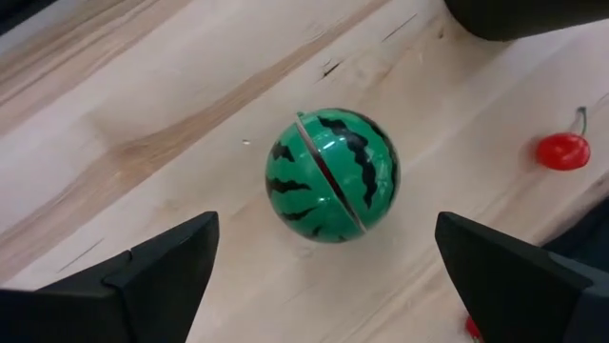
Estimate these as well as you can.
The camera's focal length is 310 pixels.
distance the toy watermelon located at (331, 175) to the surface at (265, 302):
9.9 centimeters
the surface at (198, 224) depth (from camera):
9.2 centimeters
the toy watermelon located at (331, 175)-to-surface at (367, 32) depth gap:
6.0 centimeters
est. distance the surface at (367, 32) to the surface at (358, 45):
1.0 centimeters
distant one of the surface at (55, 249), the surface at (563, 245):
The surface at (563, 245)
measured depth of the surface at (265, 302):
17.7 centimeters
